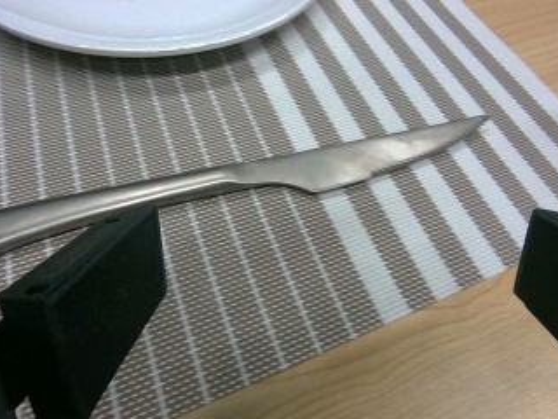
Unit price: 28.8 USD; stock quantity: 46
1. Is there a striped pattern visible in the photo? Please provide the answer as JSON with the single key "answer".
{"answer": "yes"}
2. I need the actual distance from the long silver metal knife seen at (224, 178) to the round white plate seen at (136, 21), not the on-screen one.
Around 4.3 inches.
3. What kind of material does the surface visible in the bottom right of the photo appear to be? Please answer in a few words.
Light brown wood
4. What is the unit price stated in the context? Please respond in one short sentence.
The unit price is 28.8 USD.
5. Assess if the spot at pixel (46, 48) is at a larger distance from the camera than the spot at pixel (149, 329). Write 1 for yes and 0 for no.
1
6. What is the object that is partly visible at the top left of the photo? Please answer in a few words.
A white plate
7. How much more distant from the viewpoint is the round white plate seen at (136, 21) than the long silver metal knife seen at (224, 178)?
The round white plate seen at (136, 21) sits 1.8 inches further back.
8. which of the spot at pixel (75, 213) and the spot at pixel (393, 100) does the camera see from farther away
It would be the spot at pixel (393, 100).
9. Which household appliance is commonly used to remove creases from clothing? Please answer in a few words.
A clothes iron
